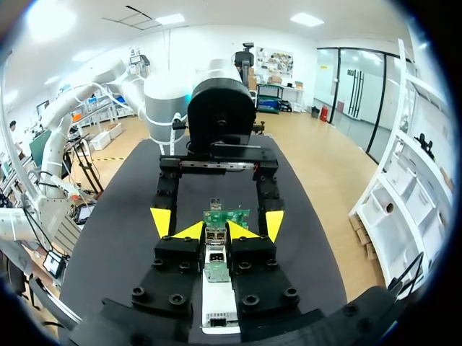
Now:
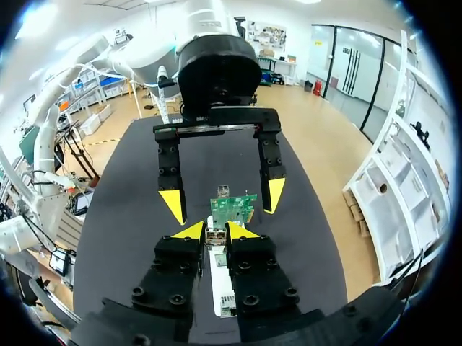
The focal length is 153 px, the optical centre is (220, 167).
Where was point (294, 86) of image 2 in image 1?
[302, 112]
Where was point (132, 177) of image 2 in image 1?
[134, 193]
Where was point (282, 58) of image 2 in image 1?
[290, 85]
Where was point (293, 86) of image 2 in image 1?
[300, 113]
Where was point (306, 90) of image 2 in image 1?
[313, 116]
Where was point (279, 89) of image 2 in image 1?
[286, 116]
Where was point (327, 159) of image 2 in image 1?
[333, 185]
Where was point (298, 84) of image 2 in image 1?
[305, 111]
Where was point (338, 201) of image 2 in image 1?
[344, 226]
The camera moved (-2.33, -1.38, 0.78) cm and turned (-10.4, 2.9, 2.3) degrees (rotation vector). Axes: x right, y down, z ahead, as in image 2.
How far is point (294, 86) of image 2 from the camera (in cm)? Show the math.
Same point in image 1: (302, 112)
Lens distortion: too large to triangulate
Depth by eye ≈ 357.9 cm
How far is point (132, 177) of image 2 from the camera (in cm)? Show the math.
Same point in image 1: (134, 193)
Lens distortion: too large to triangulate
Depth by eye ≈ 41.4 cm
